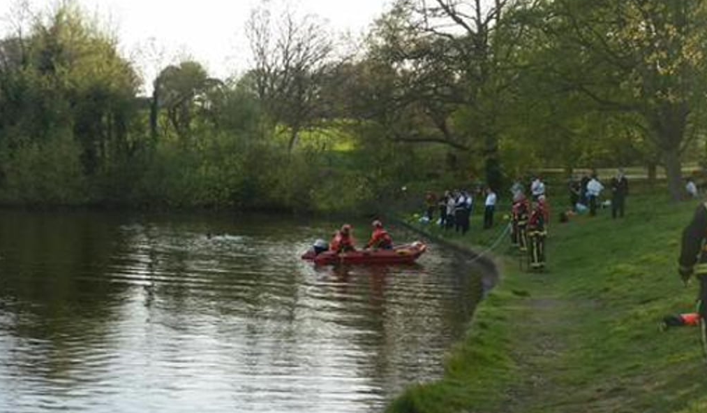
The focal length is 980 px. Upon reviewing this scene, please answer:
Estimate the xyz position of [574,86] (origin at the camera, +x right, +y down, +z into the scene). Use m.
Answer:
(8.19, -4.45, 36.28)

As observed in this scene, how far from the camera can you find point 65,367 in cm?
1573

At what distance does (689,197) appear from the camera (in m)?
34.8

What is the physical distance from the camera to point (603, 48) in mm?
35680

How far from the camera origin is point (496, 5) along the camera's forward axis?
5407cm

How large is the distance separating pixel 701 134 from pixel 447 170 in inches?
954

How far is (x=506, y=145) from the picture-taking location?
1867 inches

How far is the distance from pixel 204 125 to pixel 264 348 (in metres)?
53.6

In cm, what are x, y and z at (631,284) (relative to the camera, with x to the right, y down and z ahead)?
(551, 154, 1948)

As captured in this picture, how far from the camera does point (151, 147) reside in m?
69.3

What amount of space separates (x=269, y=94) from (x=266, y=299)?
54628 mm

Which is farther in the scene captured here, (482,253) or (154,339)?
(482,253)

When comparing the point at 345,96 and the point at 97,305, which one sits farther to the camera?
the point at 345,96

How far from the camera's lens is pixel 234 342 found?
18.4m

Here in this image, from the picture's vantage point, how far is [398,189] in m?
59.9

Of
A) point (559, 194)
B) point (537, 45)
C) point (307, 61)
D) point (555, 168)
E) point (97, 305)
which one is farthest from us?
point (307, 61)

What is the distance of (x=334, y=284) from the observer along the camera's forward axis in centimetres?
2761

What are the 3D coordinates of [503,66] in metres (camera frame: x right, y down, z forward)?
(6.49, -6.04, 42.38)

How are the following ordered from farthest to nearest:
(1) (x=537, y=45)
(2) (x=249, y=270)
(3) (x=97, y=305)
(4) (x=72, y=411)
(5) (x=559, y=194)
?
1. (5) (x=559, y=194)
2. (1) (x=537, y=45)
3. (2) (x=249, y=270)
4. (3) (x=97, y=305)
5. (4) (x=72, y=411)

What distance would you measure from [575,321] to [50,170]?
54215 millimetres

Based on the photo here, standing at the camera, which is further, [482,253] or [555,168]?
[555,168]

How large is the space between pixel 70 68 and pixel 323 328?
173 ft

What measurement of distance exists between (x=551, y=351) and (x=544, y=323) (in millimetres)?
2713
